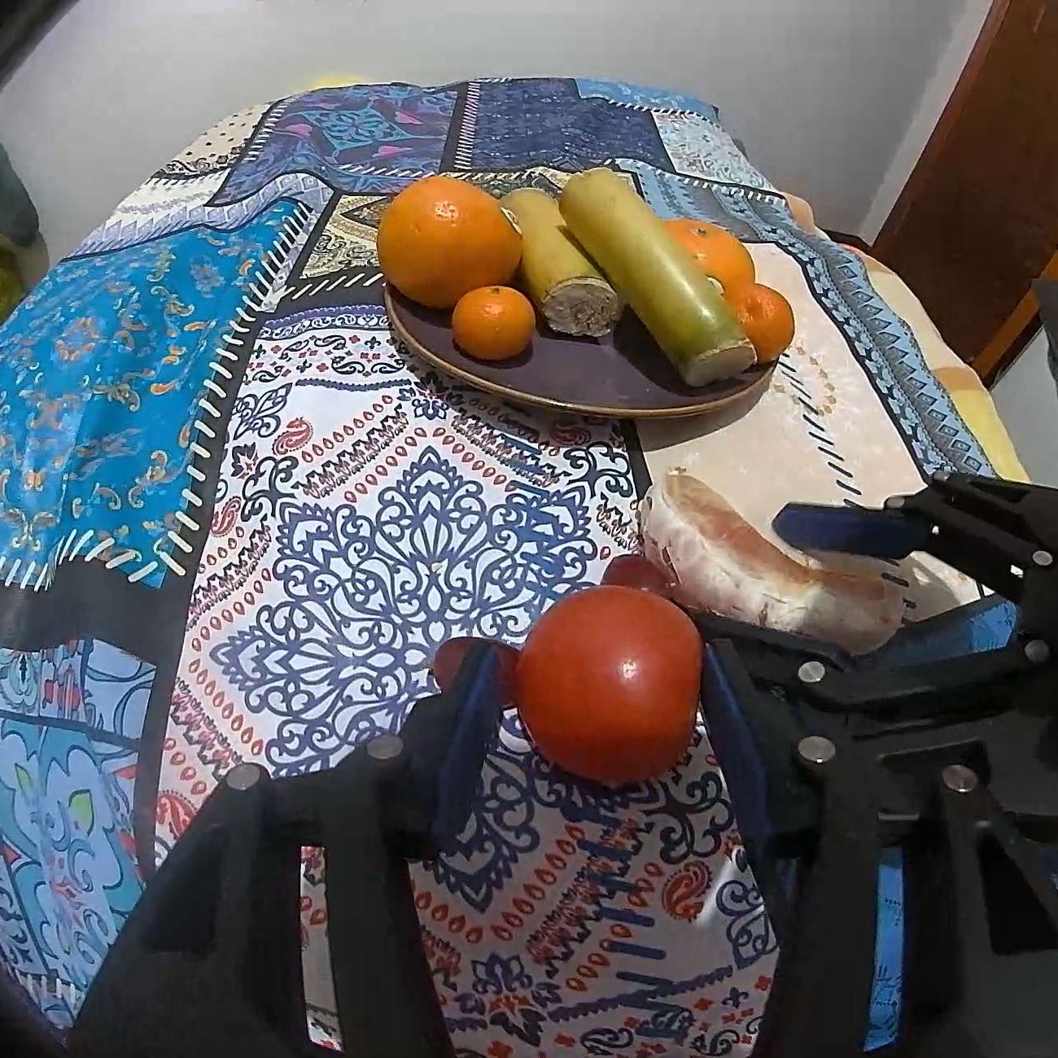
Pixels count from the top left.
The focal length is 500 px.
[INFO] foreground pick, the dark plate at column 602, row 382 vs the red tomato at column 609, row 683: The red tomato.
[INFO] gripper opening for the red tomato at column 609, row 683: 0.047 meters.
